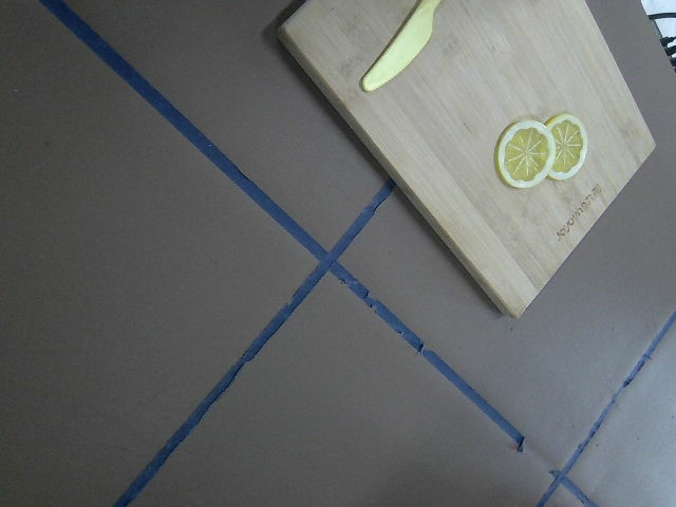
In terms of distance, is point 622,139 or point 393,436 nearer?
point 393,436

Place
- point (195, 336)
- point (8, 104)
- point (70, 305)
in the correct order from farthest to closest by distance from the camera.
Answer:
point (195, 336) → point (70, 305) → point (8, 104)

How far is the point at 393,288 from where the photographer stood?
0.423 m

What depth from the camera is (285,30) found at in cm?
33.7

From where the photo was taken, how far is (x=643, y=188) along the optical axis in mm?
525

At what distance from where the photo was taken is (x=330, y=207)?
1.270ft

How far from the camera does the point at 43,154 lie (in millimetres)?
305

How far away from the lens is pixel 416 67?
379mm

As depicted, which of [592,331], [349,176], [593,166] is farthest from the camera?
[592,331]

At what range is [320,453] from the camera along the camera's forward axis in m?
0.423

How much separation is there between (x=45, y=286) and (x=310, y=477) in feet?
0.852

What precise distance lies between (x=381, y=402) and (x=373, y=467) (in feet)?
0.204

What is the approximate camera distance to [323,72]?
1.153ft

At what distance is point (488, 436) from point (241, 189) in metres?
0.350

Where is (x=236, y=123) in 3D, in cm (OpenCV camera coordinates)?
(-7.2, -9.4, 34.8)

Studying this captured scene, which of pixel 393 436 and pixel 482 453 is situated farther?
pixel 482 453

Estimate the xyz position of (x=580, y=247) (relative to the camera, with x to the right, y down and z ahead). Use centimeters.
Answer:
(24.7, -0.9, 50.2)

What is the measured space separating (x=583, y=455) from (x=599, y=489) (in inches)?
2.52

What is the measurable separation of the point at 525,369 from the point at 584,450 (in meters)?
0.152

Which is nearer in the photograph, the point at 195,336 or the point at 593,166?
the point at 195,336

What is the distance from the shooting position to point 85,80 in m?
0.307

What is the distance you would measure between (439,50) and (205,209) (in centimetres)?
21.9

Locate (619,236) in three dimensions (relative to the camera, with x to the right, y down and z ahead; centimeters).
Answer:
(29.9, -2.2, 52.3)
